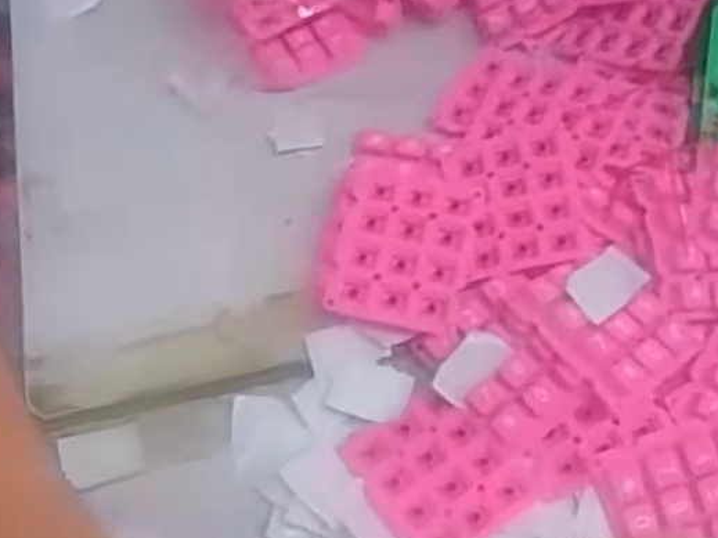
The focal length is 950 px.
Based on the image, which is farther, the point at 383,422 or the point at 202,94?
the point at 202,94

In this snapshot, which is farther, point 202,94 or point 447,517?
point 202,94

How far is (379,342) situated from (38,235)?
0.505 feet

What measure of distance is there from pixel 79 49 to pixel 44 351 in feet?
0.508

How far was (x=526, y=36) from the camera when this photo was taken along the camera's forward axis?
0.426 metres

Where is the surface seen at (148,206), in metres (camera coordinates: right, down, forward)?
(-0.090, -0.027, 0.409)

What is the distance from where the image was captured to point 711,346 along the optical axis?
0.345m

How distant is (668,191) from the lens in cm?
36.2

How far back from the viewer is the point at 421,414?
355mm

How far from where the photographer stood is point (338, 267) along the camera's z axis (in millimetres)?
362

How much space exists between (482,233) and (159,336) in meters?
0.132

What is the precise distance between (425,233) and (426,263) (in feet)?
0.040

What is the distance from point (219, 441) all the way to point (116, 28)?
0.687 ft

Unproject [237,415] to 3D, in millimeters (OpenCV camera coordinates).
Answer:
(-46, 55, 362)

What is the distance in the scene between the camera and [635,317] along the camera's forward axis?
13.57 inches

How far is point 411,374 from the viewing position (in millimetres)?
357

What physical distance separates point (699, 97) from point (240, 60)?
0.201 meters

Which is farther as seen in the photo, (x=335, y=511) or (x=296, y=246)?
(x=296, y=246)

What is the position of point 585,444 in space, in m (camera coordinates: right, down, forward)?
(0.081, 0.062, 0.336)

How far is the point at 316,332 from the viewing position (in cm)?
36.4

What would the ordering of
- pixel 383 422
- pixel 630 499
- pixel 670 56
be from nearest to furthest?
pixel 630 499
pixel 383 422
pixel 670 56

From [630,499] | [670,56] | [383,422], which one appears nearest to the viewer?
[630,499]

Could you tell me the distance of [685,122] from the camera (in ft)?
1.258
